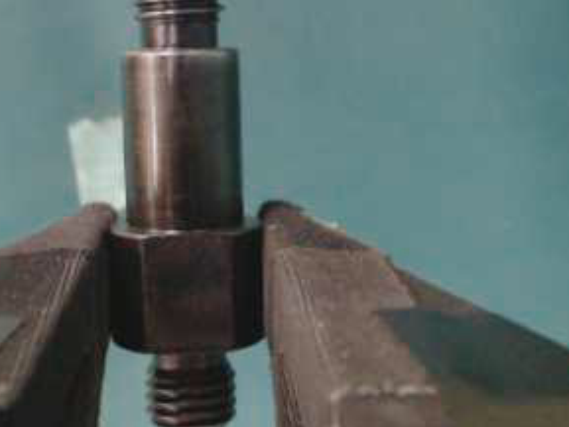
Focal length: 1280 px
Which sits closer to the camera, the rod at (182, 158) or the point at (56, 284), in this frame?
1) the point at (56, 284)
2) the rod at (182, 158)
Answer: 1)
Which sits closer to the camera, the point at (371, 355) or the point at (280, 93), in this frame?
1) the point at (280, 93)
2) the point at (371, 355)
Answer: 2)
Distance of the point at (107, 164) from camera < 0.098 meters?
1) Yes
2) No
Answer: 2)
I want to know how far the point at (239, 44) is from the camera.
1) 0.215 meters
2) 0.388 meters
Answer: 1)
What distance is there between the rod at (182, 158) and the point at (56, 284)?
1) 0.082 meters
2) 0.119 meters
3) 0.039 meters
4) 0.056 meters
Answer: 3)
